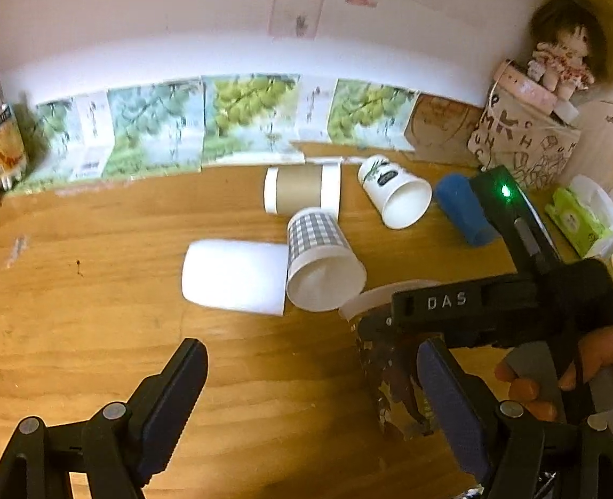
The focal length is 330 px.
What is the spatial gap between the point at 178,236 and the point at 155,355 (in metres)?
0.140

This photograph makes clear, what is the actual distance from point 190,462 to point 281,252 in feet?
0.618

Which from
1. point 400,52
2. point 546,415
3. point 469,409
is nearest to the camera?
point 469,409

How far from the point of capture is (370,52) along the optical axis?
445mm

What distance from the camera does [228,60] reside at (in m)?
0.414

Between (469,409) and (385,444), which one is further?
(385,444)

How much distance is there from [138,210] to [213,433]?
0.275 m

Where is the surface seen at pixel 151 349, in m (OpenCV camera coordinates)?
(-0.137, 0.087, 0.257)

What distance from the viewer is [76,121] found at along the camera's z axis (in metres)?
0.404

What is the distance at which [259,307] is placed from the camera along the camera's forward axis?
10.54 inches

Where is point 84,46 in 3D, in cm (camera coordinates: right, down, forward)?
(-32.1, -29.4, 32.3)

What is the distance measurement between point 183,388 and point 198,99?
0.466m

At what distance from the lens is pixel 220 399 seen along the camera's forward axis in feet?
0.784

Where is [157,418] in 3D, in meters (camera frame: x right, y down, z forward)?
(-0.041, 0.046, 0.074)

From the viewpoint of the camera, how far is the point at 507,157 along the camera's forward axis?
506 mm

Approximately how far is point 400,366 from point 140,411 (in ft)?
0.526

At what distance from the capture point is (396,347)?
0.643ft

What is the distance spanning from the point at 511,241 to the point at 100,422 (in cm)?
19.7

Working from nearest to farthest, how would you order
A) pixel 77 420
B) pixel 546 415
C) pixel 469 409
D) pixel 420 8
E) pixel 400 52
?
pixel 469 409
pixel 546 415
pixel 77 420
pixel 420 8
pixel 400 52

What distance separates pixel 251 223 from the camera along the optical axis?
0.374m

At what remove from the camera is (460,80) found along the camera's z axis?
50.2 centimetres

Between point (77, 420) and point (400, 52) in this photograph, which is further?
point (400, 52)
